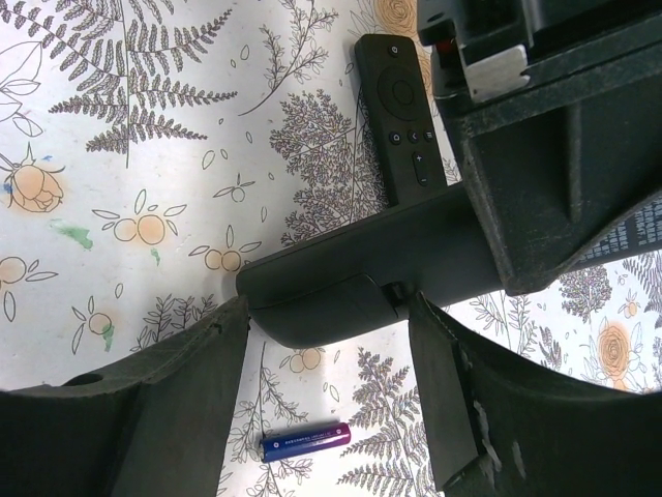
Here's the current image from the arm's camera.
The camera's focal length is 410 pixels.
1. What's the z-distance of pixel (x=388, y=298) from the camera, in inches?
Looks like 5.9 inches.
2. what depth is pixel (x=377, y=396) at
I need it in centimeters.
Pixel (x=377, y=396) sits about 21.2 centimeters away.
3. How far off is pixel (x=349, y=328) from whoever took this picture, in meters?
It's 0.161 meters away.
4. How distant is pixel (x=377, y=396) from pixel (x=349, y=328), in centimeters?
Somewhere around 6.9 centimeters.
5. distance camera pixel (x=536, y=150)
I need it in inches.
It's about 3.7 inches away.
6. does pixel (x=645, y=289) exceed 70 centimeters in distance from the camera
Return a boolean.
False
